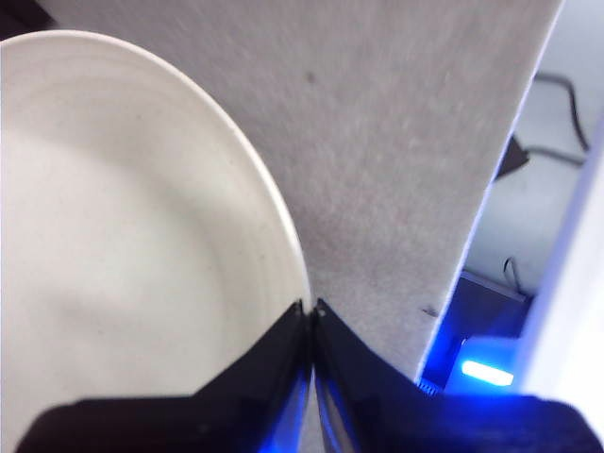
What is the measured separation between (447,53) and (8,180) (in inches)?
9.67

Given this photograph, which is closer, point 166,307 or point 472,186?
point 166,307

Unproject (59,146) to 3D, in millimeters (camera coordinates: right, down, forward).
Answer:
(-102, -33, 177)

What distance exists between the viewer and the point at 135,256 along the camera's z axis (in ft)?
0.591

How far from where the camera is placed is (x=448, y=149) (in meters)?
0.257

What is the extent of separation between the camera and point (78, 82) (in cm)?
16.1

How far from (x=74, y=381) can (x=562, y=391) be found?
249 mm

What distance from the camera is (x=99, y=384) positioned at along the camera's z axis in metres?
0.187

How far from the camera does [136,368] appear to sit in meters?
0.184

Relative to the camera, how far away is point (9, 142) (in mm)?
176

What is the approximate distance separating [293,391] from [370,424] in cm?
4.4

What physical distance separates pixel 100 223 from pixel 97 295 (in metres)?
0.032

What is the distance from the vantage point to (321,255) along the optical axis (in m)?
0.252

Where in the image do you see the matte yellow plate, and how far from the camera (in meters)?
(124, 256), 0.181 meters

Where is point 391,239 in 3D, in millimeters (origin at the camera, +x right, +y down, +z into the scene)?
(48, 7, 249)

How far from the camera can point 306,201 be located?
0.256 meters

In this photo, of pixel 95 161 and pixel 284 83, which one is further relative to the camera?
pixel 284 83

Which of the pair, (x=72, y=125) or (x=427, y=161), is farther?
(x=427, y=161)
